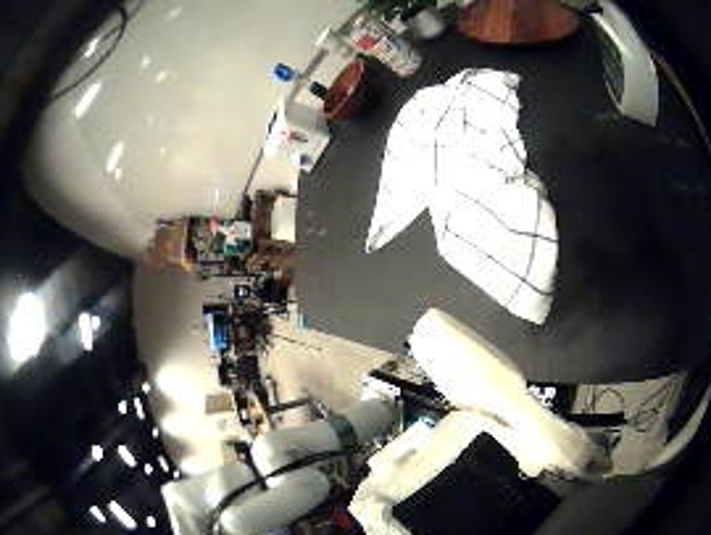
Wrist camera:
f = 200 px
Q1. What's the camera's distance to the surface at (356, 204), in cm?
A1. 47.3 cm

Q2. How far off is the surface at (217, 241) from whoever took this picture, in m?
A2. 1.374 m

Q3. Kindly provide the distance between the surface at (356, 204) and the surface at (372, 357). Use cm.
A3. 139.8 cm

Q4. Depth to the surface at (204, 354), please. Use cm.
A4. 405.8 cm

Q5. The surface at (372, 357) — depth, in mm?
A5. 1552 mm

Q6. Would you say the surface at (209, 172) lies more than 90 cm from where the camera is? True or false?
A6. True

